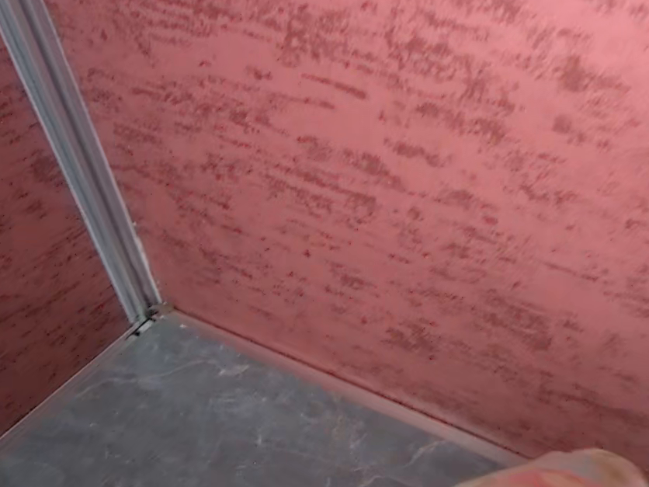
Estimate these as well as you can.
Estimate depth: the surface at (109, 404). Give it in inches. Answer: 28.8in.
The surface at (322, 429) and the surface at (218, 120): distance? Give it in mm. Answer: 348mm.
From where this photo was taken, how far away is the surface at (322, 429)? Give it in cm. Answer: 65.5cm.
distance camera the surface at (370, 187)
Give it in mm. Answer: 502mm.
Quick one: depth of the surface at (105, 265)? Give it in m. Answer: 0.828m.
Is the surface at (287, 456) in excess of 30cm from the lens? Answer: Yes.
